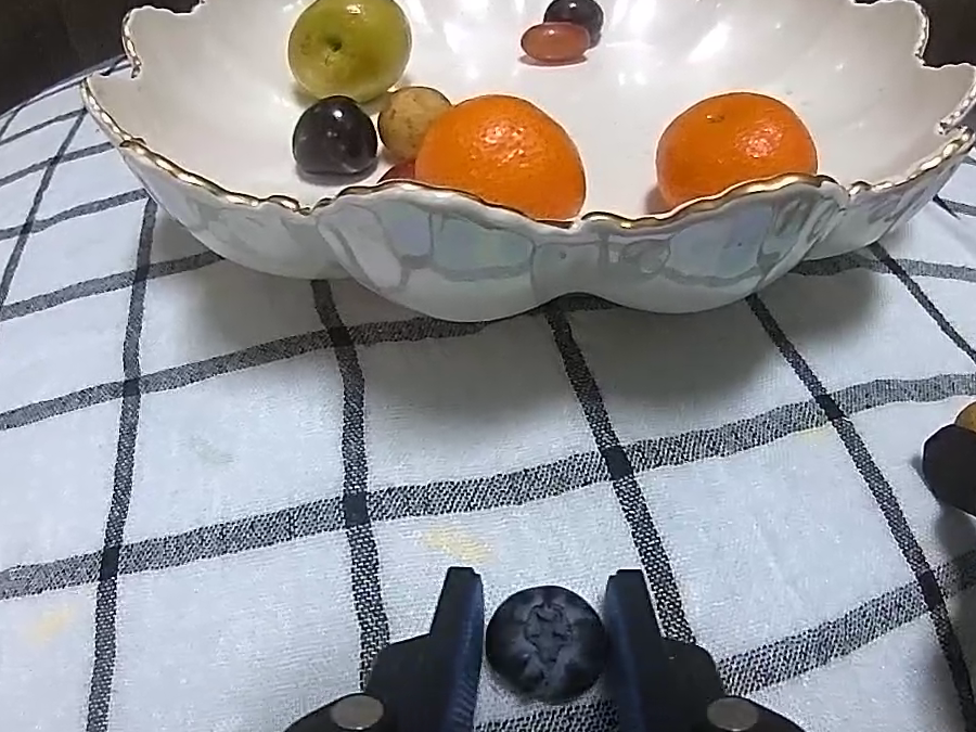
Input: Is the blueberry at 548,643 small enough across to fit a 10mm opening?
Output: No.
Input: How far do you reckon the scalloped white bowl at 204,105 is from the white cloth at 41,526? [mm] Just the number.
Output: 148
Input: need distance the blueberry at 548,643 to the reddish oval fruit at 553,41
[mm] Just the number.
Output: 241
Input: distance camera the reddish oval fruit at 553,41
[mm] Just the number.
Output: 249
